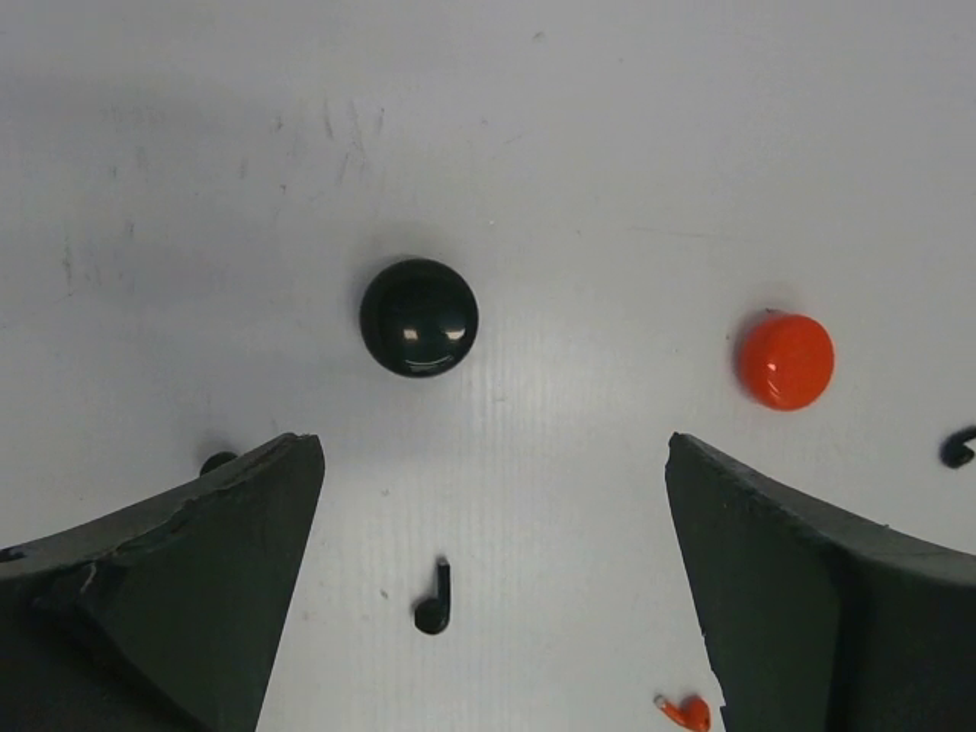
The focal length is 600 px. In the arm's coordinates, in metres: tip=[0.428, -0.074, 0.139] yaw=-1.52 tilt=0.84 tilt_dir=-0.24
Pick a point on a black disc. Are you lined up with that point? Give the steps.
Black disc: at (418, 313)
Spot straight below the gripper: (413, 392)
Offset right in the picture ≈ 0.000 m
Offset up in the picture ≈ 0.034 m
Picture right, in the arm's axes = (cos(yaw), sin(yaw)) = (cos(-1.52), sin(-1.52)) = (0.051, -0.999)
Picture up, in the arm's axes = (-sin(yaw), cos(yaw)) = (0.999, 0.051)
Move = offset right × picture right + offset up × picture up = 0.000 × (0.051, -0.999) + 0.034 × (0.999, 0.051) = (0.034, 0.002) m
Target = tip + move = (0.428, -0.074) + (0.034, 0.002) = (0.462, -0.072) m
Distance to move = √(0.034² + 0.002²) = 0.034 m
Lined up (within 0.02 m)? 0.034 ≥ 0.02, so no
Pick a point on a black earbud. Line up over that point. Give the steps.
Black earbud: at (432, 613)
Spot straight below the gripper: (413, 392)
Offset right in the picture ≈ 0.008 m
Offset up in the picture ≈ -0.101 m
Picture right, in the arm's axes = (cos(yaw), sin(yaw)) = (cos(-1.52), sin(-1.52)) = (0.051, -0.999)
Picture up, in the arm's axes = (-sin(yaw), cos(yaw)) = (0.999, 0.051)
Move = offset right × picture right + offset up × picture up = 0.008 × (0.051, -0.999) + (-0.101) × (0.999, 0.051) = (-0.100, -0.013) m
Target = tip + move = (0.428, -0.074) + (-0.100, -0.013) = (0.328, -0.087) m
Distance to move = √((-0.100)² + (-0.013)²) = 0.101 m
Lined up before moving (within 0.02 m)? 0.101 ≥ 0.02, so no
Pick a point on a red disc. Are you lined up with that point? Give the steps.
Red disc: at (787, 351)
Spot straight below the gripper: (413, 392)
Offset right in the picture ≈ 0.180 m
Offset up in the picture ≈ 0.016 m
Picture right, in the arm's axes = (cos(yaw), sin(yaw)) = (cos(-1.52), sin(-1.52)) = (0.051, -0.999)
Picture up, in the arm's axes = (-sin(yaw), cos(yaw)) = (0.999, 0.051)
Move = offset right × picture right + offset up × picture up = 0.180 × (0.051, -0.999) + 0.016 × (0.999, 0.051) = (0.025, -0.179) m
Target = tip + move = (0.428, -0.074) + (0.025, -0.179) = (0.453, -0.253) m
Distance to move = √(0.025² + (-0.179)²) = 0.181 m
Lined up (within 0.02 m)? 0.181 ≥ 0.02, so no
